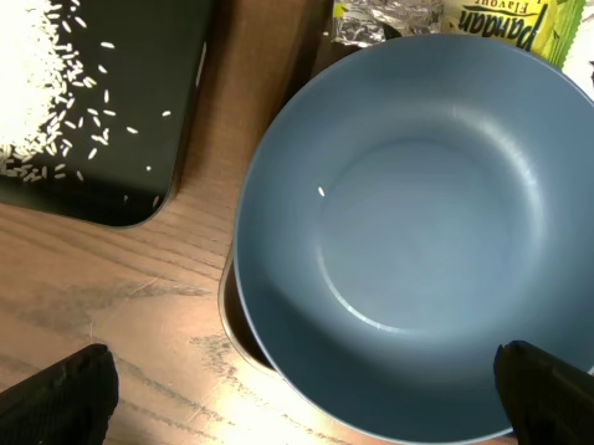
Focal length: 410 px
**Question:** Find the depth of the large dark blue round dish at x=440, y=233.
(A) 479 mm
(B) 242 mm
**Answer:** (B) 242 mm

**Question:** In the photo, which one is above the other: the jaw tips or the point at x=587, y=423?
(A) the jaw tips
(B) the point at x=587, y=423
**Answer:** (A) the jaw tips

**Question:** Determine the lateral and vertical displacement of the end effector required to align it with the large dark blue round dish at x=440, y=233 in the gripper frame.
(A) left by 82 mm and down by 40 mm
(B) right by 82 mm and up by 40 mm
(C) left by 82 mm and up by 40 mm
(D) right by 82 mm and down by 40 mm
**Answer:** (D) right by 82 mm and down by 40 mm

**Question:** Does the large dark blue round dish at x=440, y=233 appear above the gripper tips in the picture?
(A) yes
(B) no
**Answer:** (A) yes

